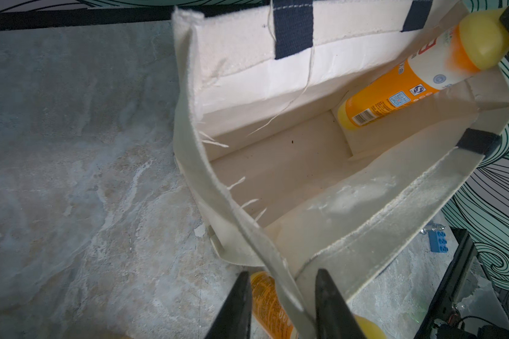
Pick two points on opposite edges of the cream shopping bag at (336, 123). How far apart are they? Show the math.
Real span ≈ 18.6 cm
Edges: (224, 15), (431, 216)
Span in pixels = √((431 − 224)² + (216 − 15)²) = 289 px
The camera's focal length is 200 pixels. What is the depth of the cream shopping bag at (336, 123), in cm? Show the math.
Depth = focal length × real span ÷ span in pixels = 200 × 18.6 ÷ 289 = 12.9 cm
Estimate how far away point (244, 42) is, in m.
0.112
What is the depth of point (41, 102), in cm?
24.1
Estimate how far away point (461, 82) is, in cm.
25.7
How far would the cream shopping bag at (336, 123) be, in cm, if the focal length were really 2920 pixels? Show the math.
Depth = focal length × real span ÷ span in pixels = 2920 × 18.6 ÷ 289 = 187.9 cm
